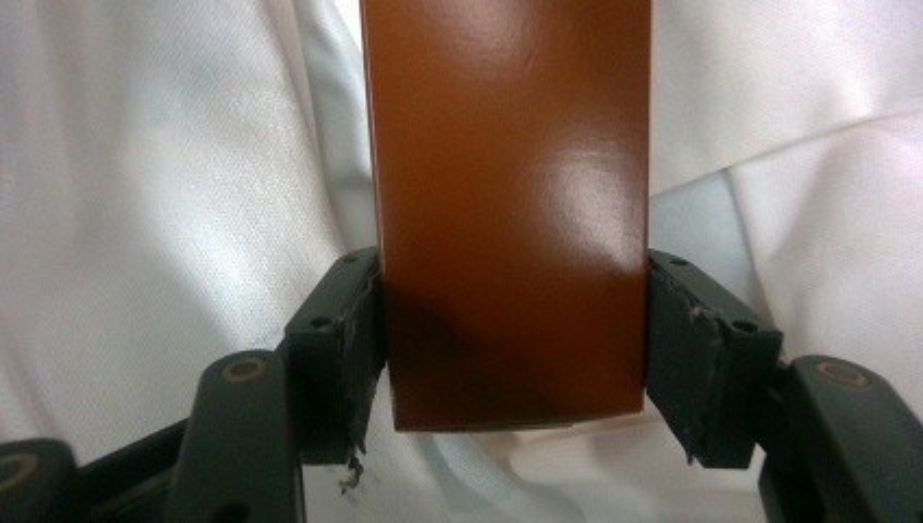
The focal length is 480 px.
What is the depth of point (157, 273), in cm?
11.3
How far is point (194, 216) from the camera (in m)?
0.11
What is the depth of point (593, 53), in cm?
8.2
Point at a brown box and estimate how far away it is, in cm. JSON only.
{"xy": [510, 79], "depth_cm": 8.3}
